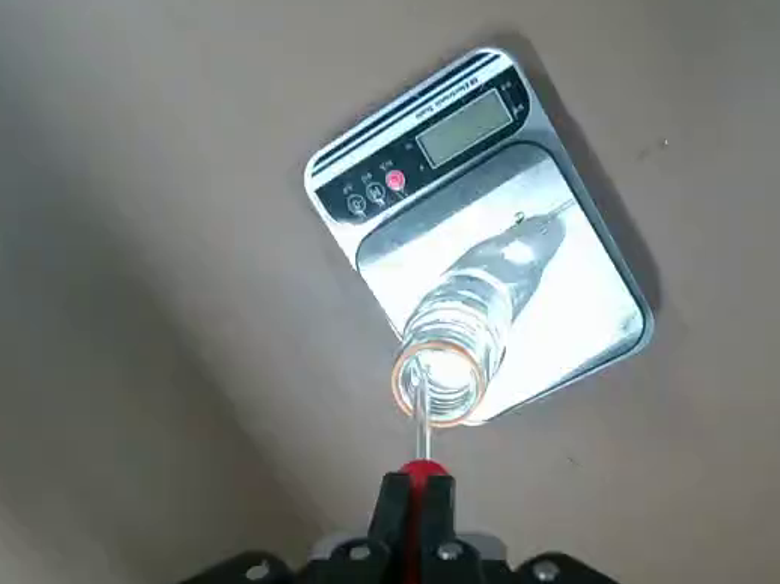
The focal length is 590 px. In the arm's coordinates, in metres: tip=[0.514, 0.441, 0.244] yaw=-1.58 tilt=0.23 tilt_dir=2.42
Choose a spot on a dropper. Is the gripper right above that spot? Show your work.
Dropper: at (416, 477)
Where the gripper would land: (466, 366)
Offset right in the picture ≈ 0.001 m
Offset up in the picture ≈ 0.013 m (measured parallel to the ground, though from here the point appears below the landing spot)
Picture right, in the arm's axes = (cos(yaw), sin(yaw)) = (cos(-1.58), sin(-1.58)) = (-0.009, -1.000)
Picture up, in the arm's axes = (-sin(yaw), cos(yaw)) = (1.000, -0.009)
Move = offset right × picture right + offset up × picture up = 0.001 × (-0.009, -1.000) + 0.013 × (1.000, -0.009) = (0.013, -0.001) m
Target = tip + move = (0.514, 0.441) + (0.013, -0.001) = (0.527, 0.440) m
Length of the move = √(0.013² + (-0.001)²) = 0.013 m
Lined up (within 0.02 m)? 0.013 < 0.02, so yes
